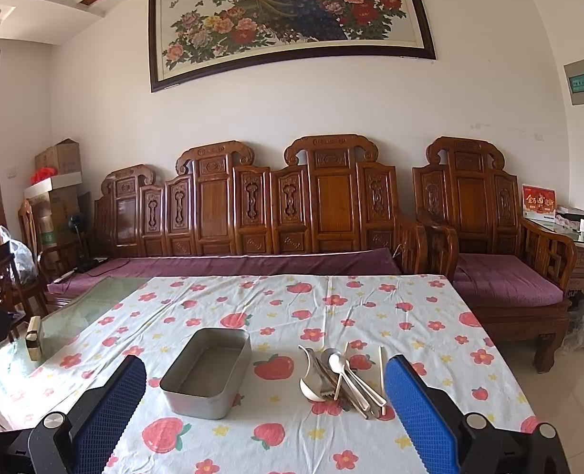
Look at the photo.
does the spot at (444, 111) sit closer to the lens than the spot at (365, 361) does
Return JSON. Answer: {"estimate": false}
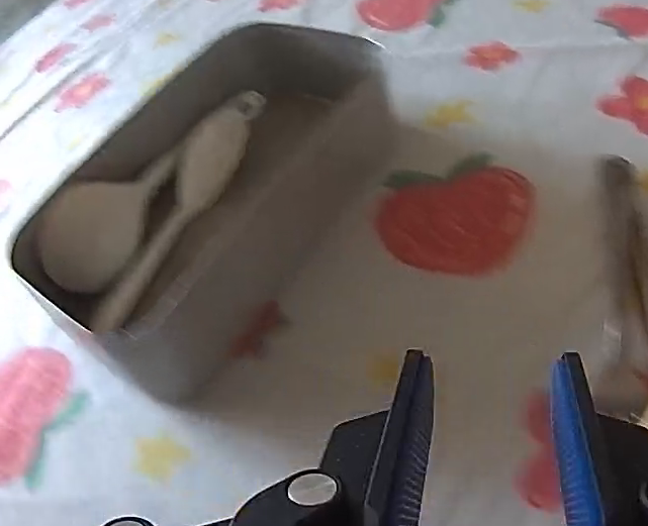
does the spot at (21, 207) sit closer to the lens than the spot at (141, 104) does
Return JSON. Answer: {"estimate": false}
